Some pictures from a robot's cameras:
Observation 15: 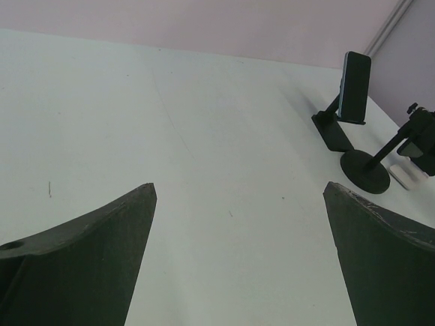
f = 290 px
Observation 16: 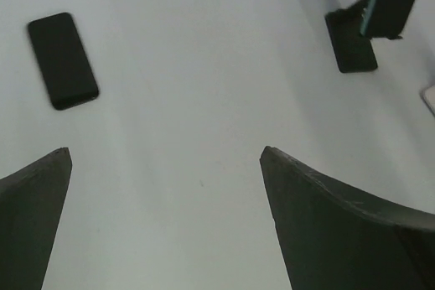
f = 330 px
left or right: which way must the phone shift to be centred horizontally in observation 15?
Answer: left
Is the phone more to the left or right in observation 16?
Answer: left
